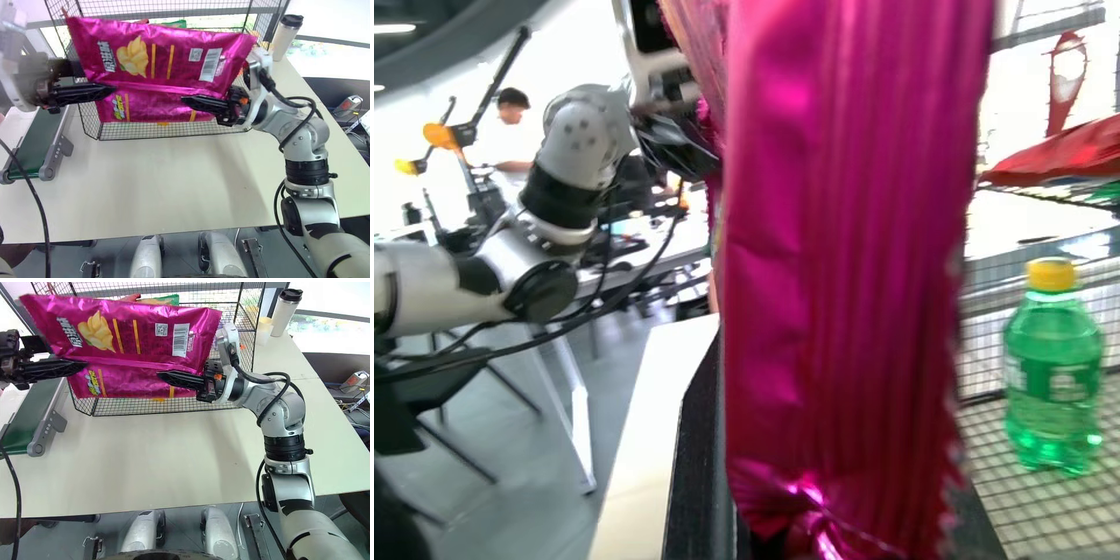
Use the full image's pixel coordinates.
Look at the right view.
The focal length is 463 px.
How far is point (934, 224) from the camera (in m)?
0.055
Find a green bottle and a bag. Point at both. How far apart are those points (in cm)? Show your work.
Green bottle: pixel (1050, 363), depth ≈ 32.9 cm
Bag: pixel (839, 234), depth ≈ 5.7 cm
Gap in the image plane ≈ 22.1 cm
Depth gap = 32.9 - 5.7 = 27.2 cm
Distance = √(gap in the image plane² + depth gap²) = √(22.1² + 27.2²) = 35.0 cm
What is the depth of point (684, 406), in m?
0.069
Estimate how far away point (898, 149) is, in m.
0.061
